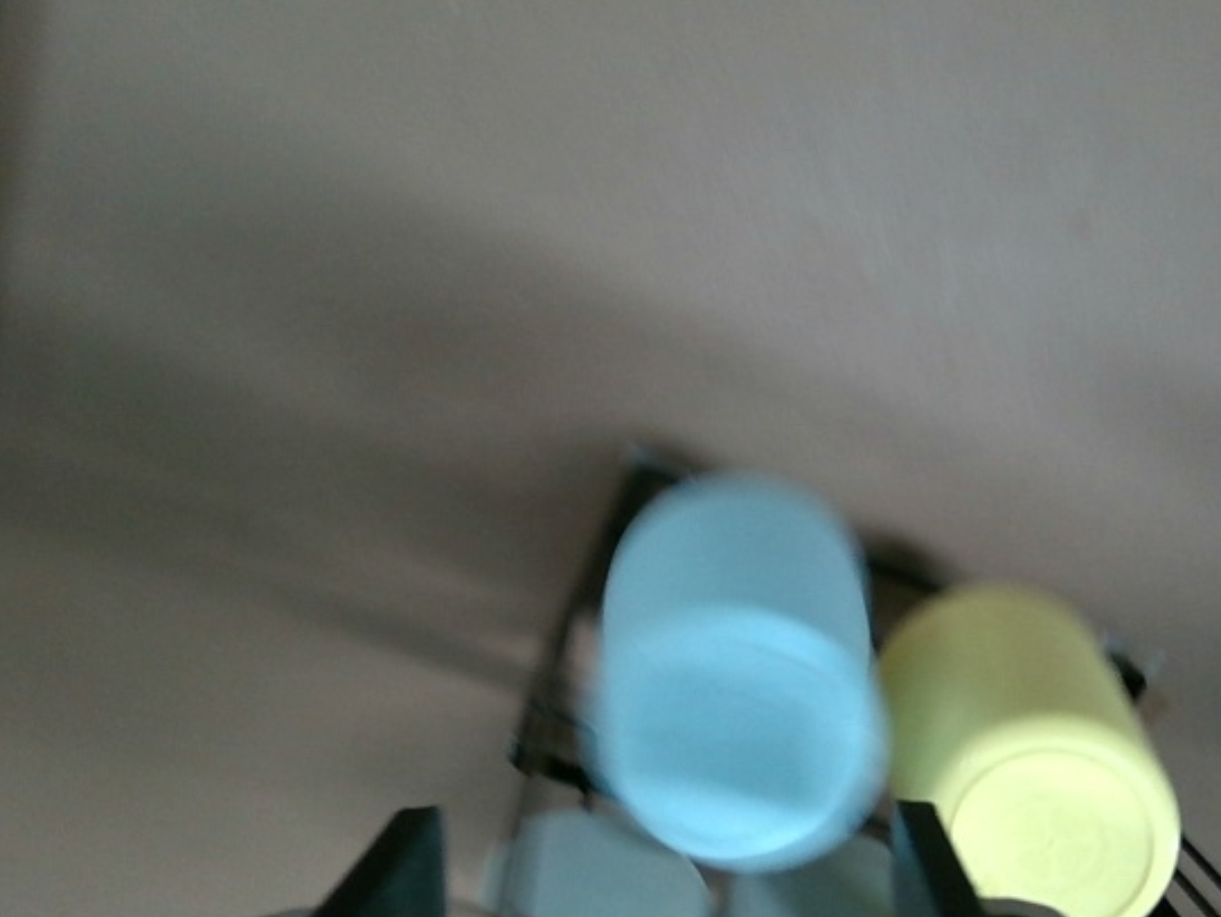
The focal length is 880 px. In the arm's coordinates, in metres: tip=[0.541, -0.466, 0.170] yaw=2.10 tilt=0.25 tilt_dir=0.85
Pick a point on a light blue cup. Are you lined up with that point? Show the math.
Light blue cup: at (735, 710)
Going straight down, the gripper lands at: (670, 812)
Gap right in the picture ~ 0.015 m
Gap up in the picture ~ 0.017 m
Picture right, in the arm's axes = (cos(yaw), sin(yaw)) = (cos(2.10), sin(2.10)) = (-0.505, 0.863)
Picture up, in the arm's axes = (-sin(yaw), cos(yaw)) = (-0.863, -0.505)
Move = gap right * picture right + gap up * picture up = 0.015 * (-0.505, 0.863) + 0.017 * (-0.863, -0.505) = (-0.022, 0.004) m
Target = tip + move = (0.541, -0.466) + (-0.022, 0.004) = (0.519, -0.462) m
Length of the move = sqrt((-0.022)**2 + 0.004**2) = 0.022 m
Lined up (within 0.02 m)? 0.022 >= 0.02, so no
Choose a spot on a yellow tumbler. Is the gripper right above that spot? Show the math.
Yellow tumbler: at (1017, 728)
Going straight down, the gripper lands at: (670, 812)
Gap right in the picture ~ 0.083 m
Gap up in the picture ~ -0.007 m (as if seen from straight overhead; perspective puts the point's pixel above the landing spot)
Picture right, in the arm's axes = (cos(yaw), sin(yaw)) = (cos(2.10), sin(2.10)) = (-0.505, 0.863)
Picture up, in the arm's axes = (-sin(yaw), cos(yaw)) = (-0.863, -0.505)
Move = gap right * picture right + gap up * picture up = 0.083 * (-0.505, 0.863) + (-0.007) * (-0.863, -0.505) = (-0.036, 0.075) m
Target = tip + move = (0.541, -0.466) + (-0.036, 0.075) = (0.505, -0.391) m
Length of the move = sqrt((-0.036)**2 + 0.075**2) = 0.083 m
Lined up (within 0.02 m)? 0.083 >= 0.02, so no
